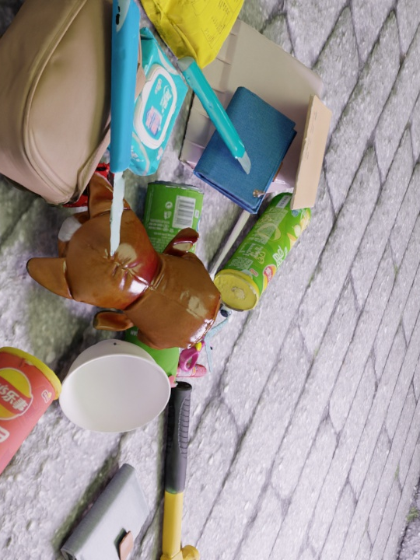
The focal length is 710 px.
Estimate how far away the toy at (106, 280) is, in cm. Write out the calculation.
Opposite edges: (65, 219), (210, 328)
Actual size parallel to the image plane ≈ 18.4 cm
Apparent size = √((210 − 65)² + (328 − 219)²) = 181 px
Distance from the camera = focal length × actual size ÷ apparent size = 710 × 18.4 ÷ 181 = 72.2 cm
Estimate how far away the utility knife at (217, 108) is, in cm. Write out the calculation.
Opposite edges: (181, 57), (250, 171)
Actual size parallel to the image plane ≈ 16.0 cm
Apparent size = √((250 − 181)² + (171 − 57)²) = 133 px
Distance from the camera = focal length × actual size ÷ apparent size = 710 × 16.0 ÷ 133 = 85.4 cm
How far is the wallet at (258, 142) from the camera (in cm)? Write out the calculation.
Opposite edges: (270, 105), (223, 194)
Actual size parallel to the image plane ≈ 13.1 cm
Apparent size = √((270 − 223)² + (194 − 105)²) = 101 px
Distance from the camera = focal length × actual size ÷ apparent size = 710 × 13.1 ÷ 101 = 92.1 cm
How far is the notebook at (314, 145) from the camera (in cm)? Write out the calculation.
Opposite edges: (319, 98), (297, 209)
Actual size parallel to the image plane ≈ 15.9 cm
Apparent size = √((319 − 297)² + (209 − 98)²) = 113 px
Distance from the camera = focal length × actual size ÷ apparent size = 710 × 15.9 ÷ 113 = 99.9 cm
